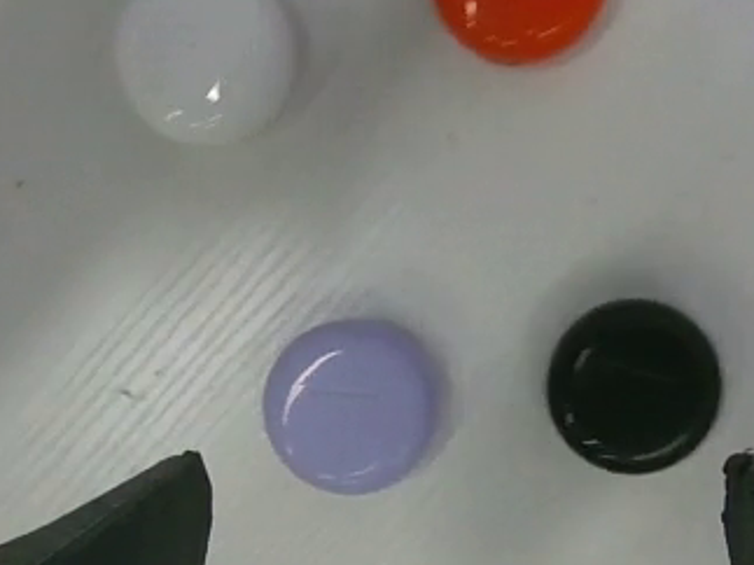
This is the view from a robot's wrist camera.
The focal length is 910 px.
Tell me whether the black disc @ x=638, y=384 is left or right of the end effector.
right
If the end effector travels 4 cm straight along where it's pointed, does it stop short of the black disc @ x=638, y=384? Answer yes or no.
yes
